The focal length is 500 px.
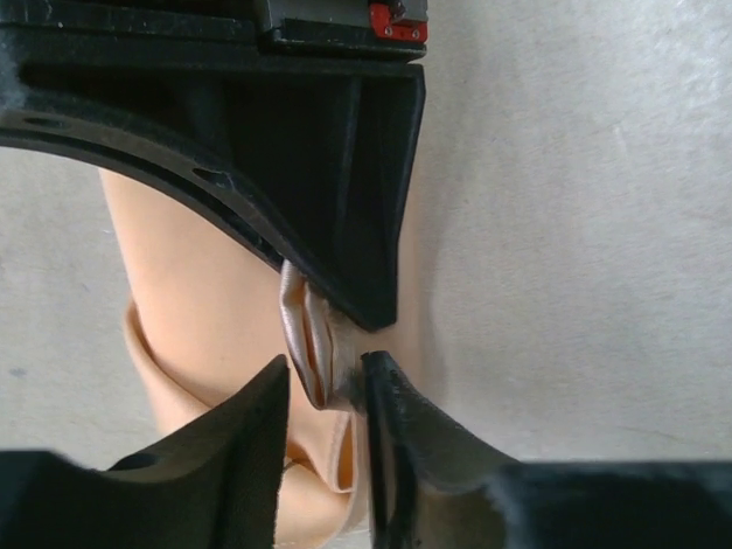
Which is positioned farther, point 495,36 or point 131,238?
point 131,238

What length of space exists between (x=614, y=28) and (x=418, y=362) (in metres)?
0.127

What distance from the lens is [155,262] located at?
0.204 meters

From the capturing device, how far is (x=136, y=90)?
3.81 inches

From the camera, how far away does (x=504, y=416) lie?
18.0cm

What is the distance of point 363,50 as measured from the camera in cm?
12.1

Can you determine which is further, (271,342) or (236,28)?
(271,342)

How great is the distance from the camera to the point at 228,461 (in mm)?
77

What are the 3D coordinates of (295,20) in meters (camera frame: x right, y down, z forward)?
(-0.015, -0.055, 0.108)

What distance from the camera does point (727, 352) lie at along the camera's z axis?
158 millimetres

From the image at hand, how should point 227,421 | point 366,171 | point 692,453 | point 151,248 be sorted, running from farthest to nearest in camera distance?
point 151,248 > point 692,453 > point 366,171 > point 227,421

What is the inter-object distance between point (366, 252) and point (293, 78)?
0.053 meters

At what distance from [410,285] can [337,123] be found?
72mm

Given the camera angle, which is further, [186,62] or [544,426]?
[544,426]

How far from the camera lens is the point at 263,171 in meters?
0.121

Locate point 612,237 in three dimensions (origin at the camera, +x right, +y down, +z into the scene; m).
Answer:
(0.080, -0.012, 0.164)

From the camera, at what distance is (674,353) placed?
0.163 m

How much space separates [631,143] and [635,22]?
0.119 ft

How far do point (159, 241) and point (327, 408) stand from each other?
107 millimetres

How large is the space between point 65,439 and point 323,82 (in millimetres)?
218

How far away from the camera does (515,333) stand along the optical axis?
175mm

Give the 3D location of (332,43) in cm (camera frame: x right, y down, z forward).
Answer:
(-0.8, -5.2, 11.4)

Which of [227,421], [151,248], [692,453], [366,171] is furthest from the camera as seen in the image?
[151,248]
